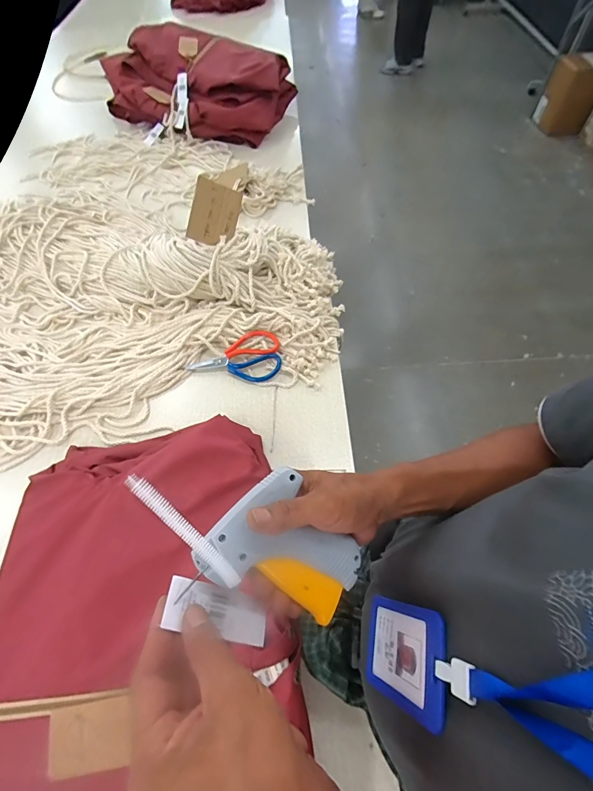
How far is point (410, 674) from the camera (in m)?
0.286
